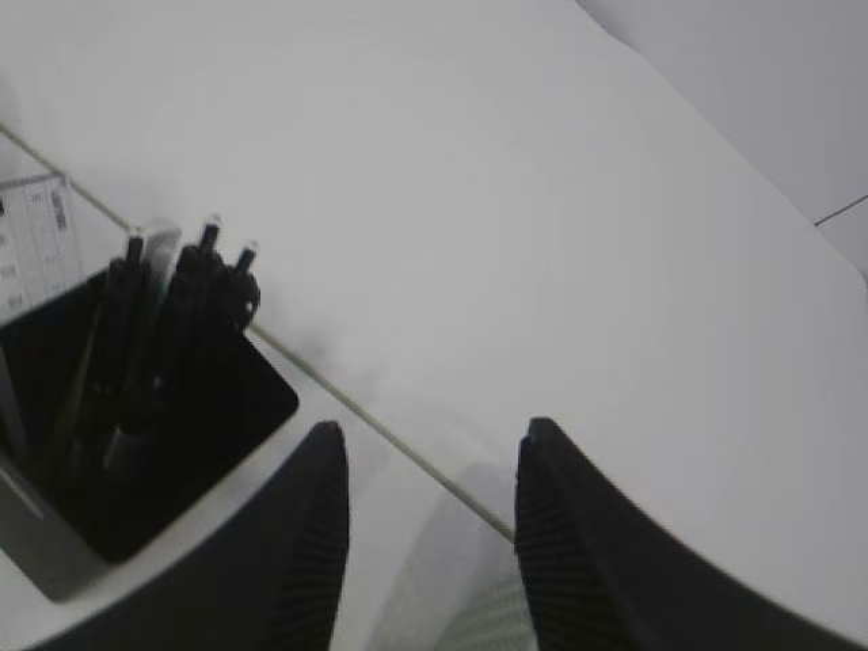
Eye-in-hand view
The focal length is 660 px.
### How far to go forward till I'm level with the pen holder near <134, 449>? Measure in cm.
About 7.5 cm.

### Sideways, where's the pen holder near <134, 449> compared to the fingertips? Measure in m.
Left by 0.091 m.

